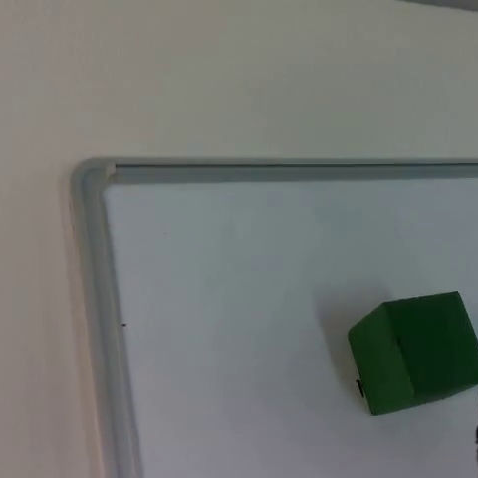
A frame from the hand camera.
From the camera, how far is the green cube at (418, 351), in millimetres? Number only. 299
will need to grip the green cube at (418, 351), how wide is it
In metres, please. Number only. 0.067
